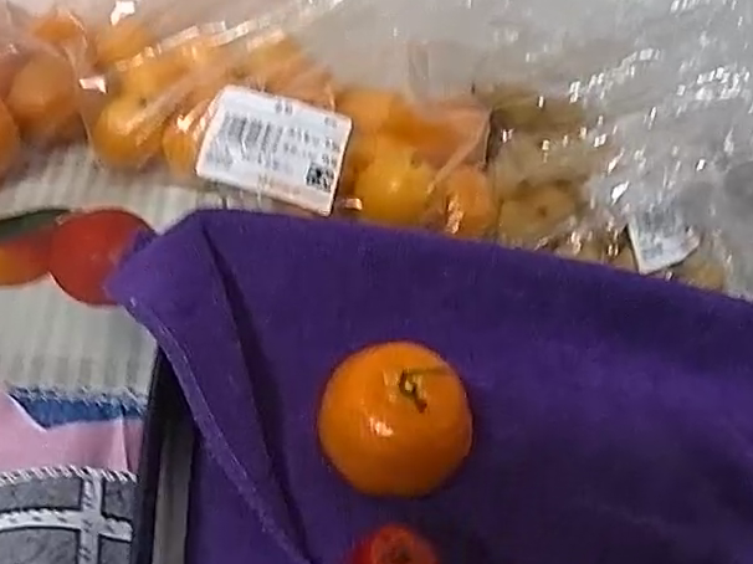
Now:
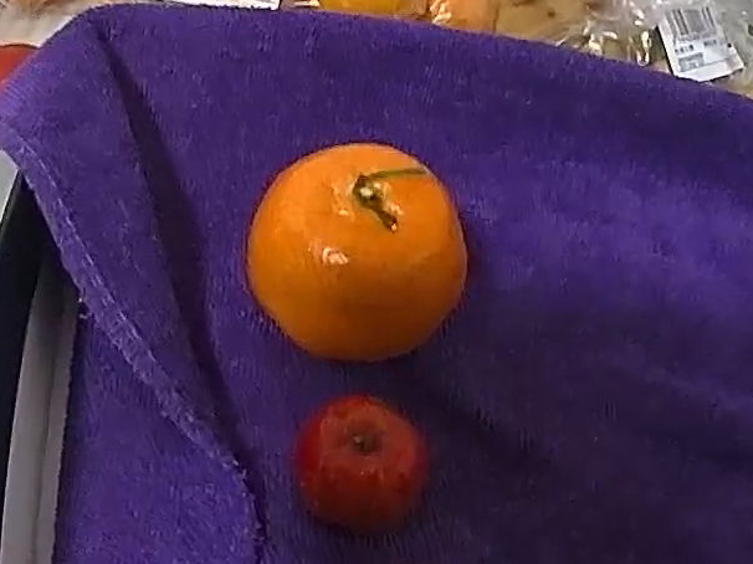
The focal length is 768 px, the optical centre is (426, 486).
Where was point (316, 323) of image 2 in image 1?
[368, 473]
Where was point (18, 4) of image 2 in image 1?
[111, 168]
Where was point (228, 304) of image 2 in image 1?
[300, 450]
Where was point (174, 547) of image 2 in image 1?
out of view
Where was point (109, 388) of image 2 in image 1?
[220, 506]
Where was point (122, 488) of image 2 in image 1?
out of view
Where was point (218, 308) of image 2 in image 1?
[293, 454]
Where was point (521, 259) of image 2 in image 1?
[510, 420]
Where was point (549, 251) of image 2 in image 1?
[532, 414]
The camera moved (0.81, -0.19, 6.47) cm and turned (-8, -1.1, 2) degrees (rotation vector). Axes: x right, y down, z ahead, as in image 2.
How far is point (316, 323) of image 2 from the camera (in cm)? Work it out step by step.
Match in image 1: (368, 473)
Lens distortion: small
With the camera's turn undone = (368, 473) rotated by (8, 1.1, -2) degrees = (380, 367)
Disparity in x = 380 − 316 = 64 px
Pixels from centre = 380 − 426 = -46 px
Depth = (focal length × move right − pixels from centre × move ahead) / disparity = (768 × 0.81 − (-46) × 6.47) / 64 = (622.08 − (-297.62)) / 64 = 919.7 / 64 = 14.4 cm
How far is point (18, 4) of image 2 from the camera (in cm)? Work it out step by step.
Match in image 1: (111, 168)
Lens distortion: too large to triangulate
Depth ≈ 18.6 cm
